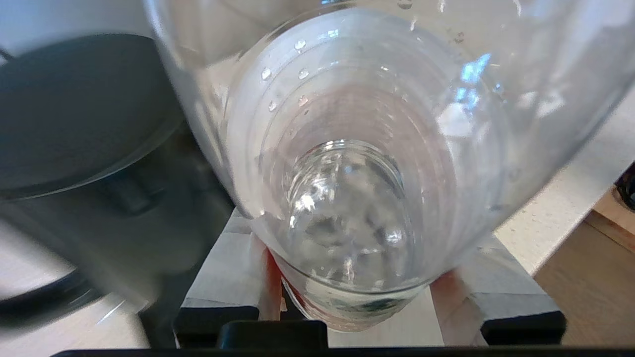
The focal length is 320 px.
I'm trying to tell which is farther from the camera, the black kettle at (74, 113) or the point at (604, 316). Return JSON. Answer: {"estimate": "point at (604, 316)"}
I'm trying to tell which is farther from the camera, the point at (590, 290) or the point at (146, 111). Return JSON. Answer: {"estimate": "point at (590, 290)"}
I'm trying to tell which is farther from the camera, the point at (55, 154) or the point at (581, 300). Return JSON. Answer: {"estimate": "point at (581, 300)"}
